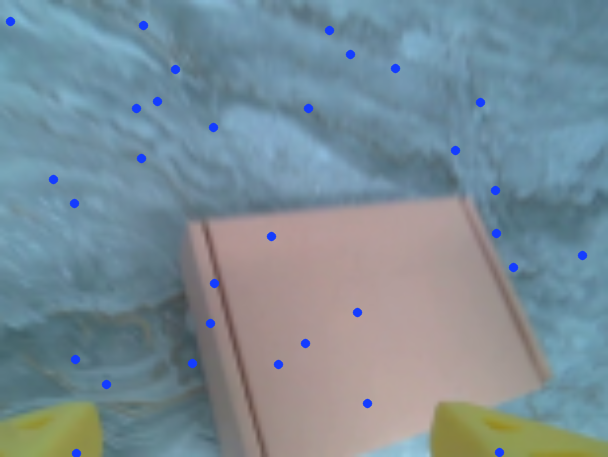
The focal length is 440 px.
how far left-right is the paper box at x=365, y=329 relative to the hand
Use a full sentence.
Relative to the jaws, the side-to-side position of the paper box at x=365, y=329 is 4.2 cm right.

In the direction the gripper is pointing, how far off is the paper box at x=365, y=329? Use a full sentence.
Along the gripper's pointing direction, the paper box at x=365, y=329 lies ahead of the fingertips by 8.5 cm.

